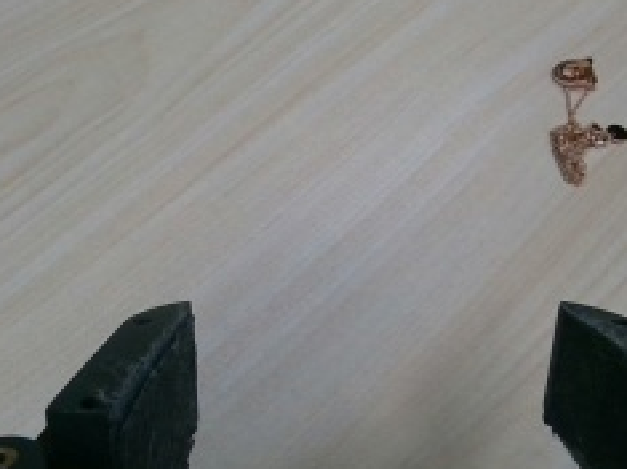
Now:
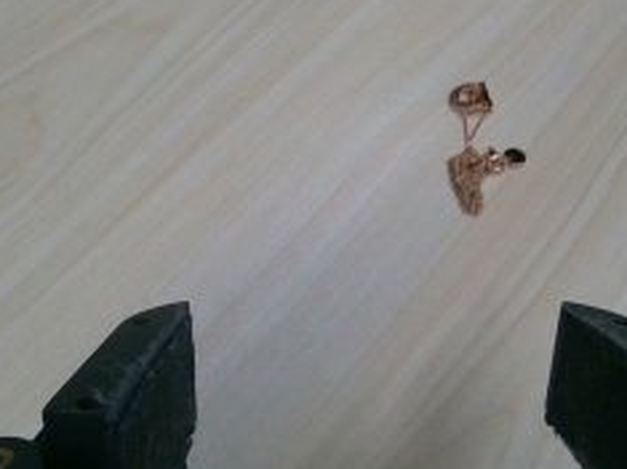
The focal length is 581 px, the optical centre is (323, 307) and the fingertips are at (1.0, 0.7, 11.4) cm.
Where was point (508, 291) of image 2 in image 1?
[609, 259]
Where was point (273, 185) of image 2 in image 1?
[376, 139]
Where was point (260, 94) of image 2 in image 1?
[365, 52]
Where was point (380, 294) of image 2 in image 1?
[482, 251]
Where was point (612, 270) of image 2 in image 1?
out of view
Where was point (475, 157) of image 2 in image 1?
[579, 130]
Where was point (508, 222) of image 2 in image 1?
[610, 194]
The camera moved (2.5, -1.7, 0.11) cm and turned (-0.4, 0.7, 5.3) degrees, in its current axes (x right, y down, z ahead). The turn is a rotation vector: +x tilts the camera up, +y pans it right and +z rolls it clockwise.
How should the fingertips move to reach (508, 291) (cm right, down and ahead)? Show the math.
In image 1: (609, 259)
Lens distortion: small
Corrected for the turn = (609, 259) rotated by (0.4, -0.7, -5.3) degrees = (595, 229)
Parallax in x = 595 − 508 = 87 px
Pixels from centre = 595 − 323 = 272 px
Depth = (focal length × move right − pixels from centre × move ahead) / parallax = (581 × 2.5 − 272 × 0.11) / 87 = (1452.5 − 29.92) / 87 = 1422.58 / 87 = 16.4 cm
Right of the camera = (x − centre x) × depth / focal length = (508 − 323) × 16.4 / 581 = 5.2 cm
Down from the camera = (y − centre y) × depth / focal length = (291 − 307) × 16.4 / 581 = -0.5 cm
From the fingertips = (right, down, depth) − fingertips = (5.2, -0.5, 16.4) − (1.0, 0.7, 11.4) = (4.2, -1.2, 5.0) cm
Between the fingers? no
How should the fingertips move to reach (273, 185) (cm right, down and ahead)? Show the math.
In image 1: (376, 139)
Lens distortion: small
Corrected for the turn = (376, 139) rotated by (0.4, -0.7, -5.3) degrees = (353, 131)
Parallax in x = 353 − 273 = 80 px
Pixels from centre = 353 − 323 = 30 px
Depth = (focal length × move right − pixels from centre × move ahead) / parallax = (581 × 2.5 − 30 × 0.11) / 80 = (1452.5 − 3.3) / 80 = 1449.2 / 80 = 18.1 cm
Right of the camera = (x − centre x) × depth / focal length = (273 − 323) × 18.1 / 581 = -1.6 cm
Down from the camera = (y − centre y) × depth / focal length = (185 − 307) × 18.1 / 581 = -3.8 cm
From the fingertips = (right, down, depth) − fingertips = (-1.6, -3.8, 18.1) − (1.0, 0.7, 11.4) = (-2.6, -4.5, 6.7) cm
Between the fingers? no
